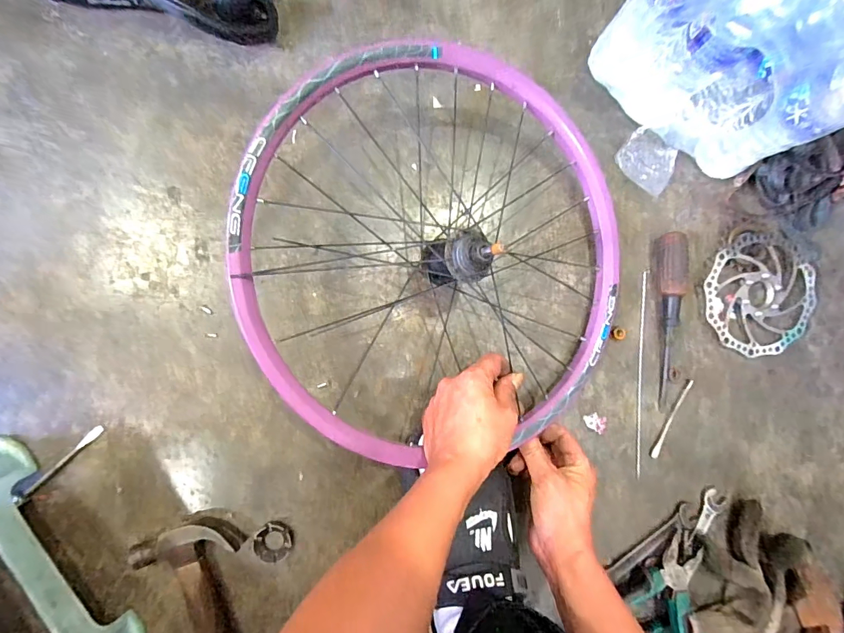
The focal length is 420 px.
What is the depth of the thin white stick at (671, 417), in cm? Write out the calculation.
Opposite edges: (690, 378), (651, 458)
True size parallel to the image plane ≈ 10.8 cm
Size in the image = √((690 - 651)² + (458 - 378)²) = 89 px
Distance from the camera = focal length × true size / size in the image = 420 × 10.8 / 89 = 51.0 cm
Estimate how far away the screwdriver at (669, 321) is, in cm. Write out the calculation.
Opposite edges: (665, 233), (664, 406)
True size parallel to the image plane ≈ 20.7 cm
Size in the image = √((665 - 664)² + (406 - 233)²) = 173 px
Distance from the camera = focal length × true size / size in the image = 420 × 20.7 / 173 = 50.3 cm
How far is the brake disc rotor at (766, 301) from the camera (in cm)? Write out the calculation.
Opposite edges: (756, 230), (756, 358)
True size parallel to the image plane ≈ 16.1 cm
Size in the image = 358 - 230 = 128 px
Distance from the camera = focal length × true size / size in the image = 420 × 16.1 / 128 = 52.8 cm
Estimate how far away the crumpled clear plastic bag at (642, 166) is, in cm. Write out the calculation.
Opposite edges: (620, 147), (668, 184)
True size parallel to the image plane ≈ 7.4 cm
Size in the image = √((668 - 620)² + (184 - 147)²) = 61 px
Distance from the camera = focal length × true size / size in the image = 420 × 7.4 / 61 = 51.0 cm
